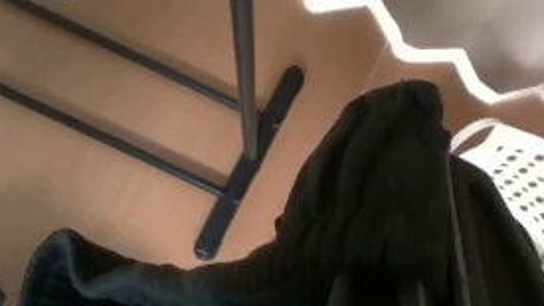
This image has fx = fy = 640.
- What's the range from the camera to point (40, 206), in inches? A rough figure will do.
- Its depth is about 48 in.
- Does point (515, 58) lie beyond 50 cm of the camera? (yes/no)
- Yes
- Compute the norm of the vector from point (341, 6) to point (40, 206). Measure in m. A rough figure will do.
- Close to 0.68 m.
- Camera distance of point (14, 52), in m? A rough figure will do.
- Approximately 1.29 m.
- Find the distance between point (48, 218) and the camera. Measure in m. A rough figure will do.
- It's 1.21 m away.
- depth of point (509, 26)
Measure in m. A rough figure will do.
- It's roughly 1.10 m from the lens.
